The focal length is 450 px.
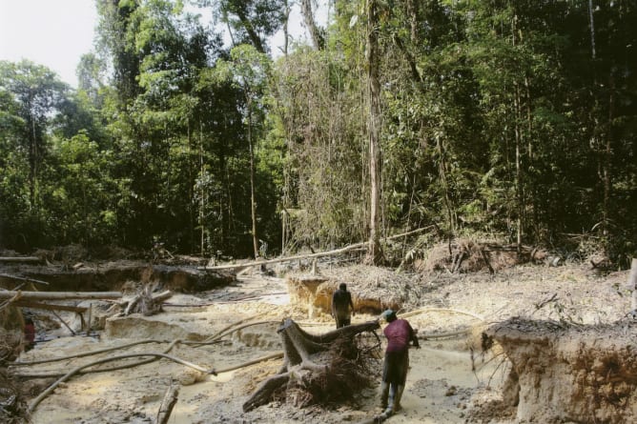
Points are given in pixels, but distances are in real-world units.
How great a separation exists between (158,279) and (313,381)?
8.74m

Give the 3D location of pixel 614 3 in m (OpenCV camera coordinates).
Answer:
(7.84, -5.53, 11.81)

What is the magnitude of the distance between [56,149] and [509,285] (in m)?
17.3

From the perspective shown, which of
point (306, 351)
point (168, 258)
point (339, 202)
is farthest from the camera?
point (168, 258)

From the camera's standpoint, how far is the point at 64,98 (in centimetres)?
1795

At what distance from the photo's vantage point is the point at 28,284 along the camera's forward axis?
1159 cm

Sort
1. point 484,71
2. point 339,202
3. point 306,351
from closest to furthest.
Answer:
point 306,351 < point 484,71 < point 339,202

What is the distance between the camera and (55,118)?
709 inches

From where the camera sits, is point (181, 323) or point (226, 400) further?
point (181, 323)

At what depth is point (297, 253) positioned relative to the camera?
47.4ft

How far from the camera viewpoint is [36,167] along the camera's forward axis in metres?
17.2

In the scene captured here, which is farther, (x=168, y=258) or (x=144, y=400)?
(x=168, y=258)

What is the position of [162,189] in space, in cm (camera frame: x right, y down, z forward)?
(-694, -102, 1988)

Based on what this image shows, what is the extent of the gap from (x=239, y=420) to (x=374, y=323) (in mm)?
2164

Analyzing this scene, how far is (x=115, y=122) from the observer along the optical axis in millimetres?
19406

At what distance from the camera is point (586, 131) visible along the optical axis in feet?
39.1

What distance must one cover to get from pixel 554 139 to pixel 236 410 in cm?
1059

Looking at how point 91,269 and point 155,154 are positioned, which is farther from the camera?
point 155,154

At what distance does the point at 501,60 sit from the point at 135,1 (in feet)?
55.5

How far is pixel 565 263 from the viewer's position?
33.8 feet

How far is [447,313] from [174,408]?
4.87 meters

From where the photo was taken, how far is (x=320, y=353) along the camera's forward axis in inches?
235

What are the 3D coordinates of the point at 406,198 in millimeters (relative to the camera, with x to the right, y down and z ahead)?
(2781, -421, 14070)
